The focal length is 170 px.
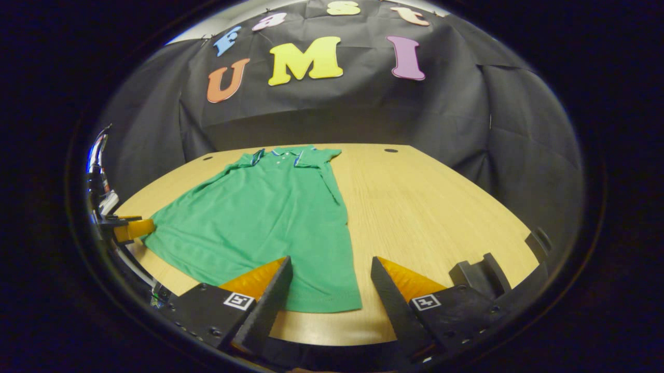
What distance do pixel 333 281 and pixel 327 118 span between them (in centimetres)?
68.8

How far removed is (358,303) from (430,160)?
0.541m

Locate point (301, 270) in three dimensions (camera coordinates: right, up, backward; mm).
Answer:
(-36, -99, -160)

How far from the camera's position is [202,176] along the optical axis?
42.7 cm

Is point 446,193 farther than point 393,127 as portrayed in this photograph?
No

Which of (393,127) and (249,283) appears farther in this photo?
(393,127)

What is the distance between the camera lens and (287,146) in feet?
2.375

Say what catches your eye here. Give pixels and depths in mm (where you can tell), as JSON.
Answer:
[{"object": "black fixture", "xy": [478, 274]}, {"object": "shirt", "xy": [264, 217], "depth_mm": 253}]

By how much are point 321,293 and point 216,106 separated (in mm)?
1046

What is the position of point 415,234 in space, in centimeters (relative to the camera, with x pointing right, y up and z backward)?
(11.2, -6.8, -20.1)

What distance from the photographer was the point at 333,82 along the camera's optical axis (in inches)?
22.03

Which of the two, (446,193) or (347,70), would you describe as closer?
(446,193)

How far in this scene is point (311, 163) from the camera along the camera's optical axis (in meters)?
0.452

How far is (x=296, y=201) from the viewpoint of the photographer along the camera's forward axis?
0.294 meters

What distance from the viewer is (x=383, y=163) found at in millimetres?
462

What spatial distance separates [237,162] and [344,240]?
0.489m

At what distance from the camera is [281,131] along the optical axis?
702mm

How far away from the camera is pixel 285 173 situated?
0.411 metres
